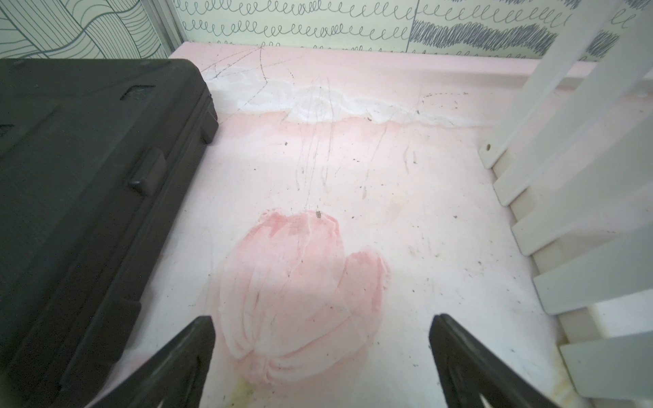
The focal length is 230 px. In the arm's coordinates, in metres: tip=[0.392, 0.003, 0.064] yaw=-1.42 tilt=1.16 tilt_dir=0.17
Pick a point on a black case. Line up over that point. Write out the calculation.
Black case: pixel (107, 128)
Where the gripper would land: (325, 349)
Error right in the picture ≈ -0.137 m
Error up in the picture ≈ 0.103 m
Picture right, in the arm's axes = (cos(yaw), sin(yaw)) = (cos(-1.42), sin(-1.42)) = (0.150, -0.989)
Picture up, in the arm's axes = (-sin(yaw), cos(yaw)) = (0.989, 0.150)
Move = error right × picture right + error up × picture up = -0.137 × (0.150, -0.989) + 0.103 × (0.989, 0.150) = (0.081, 0.151) m
Goal = tip + move = (0.392, 0.003) + (0.081, 0.151) = (0.473, 0.154) m
Length of the move = √(0.081² + 0.151²) = 0.171 m
Lined up to begin with (within 0.02 m)? 0.171 ≥ 0.02, so no
